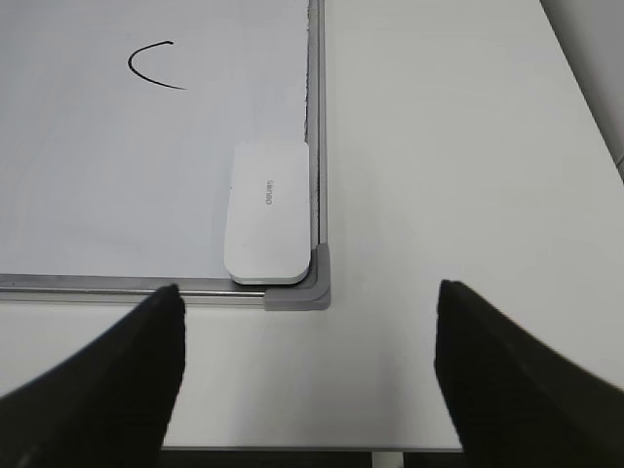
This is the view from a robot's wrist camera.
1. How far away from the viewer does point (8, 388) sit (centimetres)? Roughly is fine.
31 centimetres from the camera.
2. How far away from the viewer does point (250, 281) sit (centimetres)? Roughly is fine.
33 centimetres from the camera.
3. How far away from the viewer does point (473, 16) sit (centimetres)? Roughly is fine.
56 centimetres from the camera.
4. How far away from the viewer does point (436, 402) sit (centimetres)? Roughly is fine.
31 centimetres from the camera.
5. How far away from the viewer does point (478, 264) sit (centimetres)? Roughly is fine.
37 centimetres from the camera.
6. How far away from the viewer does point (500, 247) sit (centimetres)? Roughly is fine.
38 centimetres from the camera.
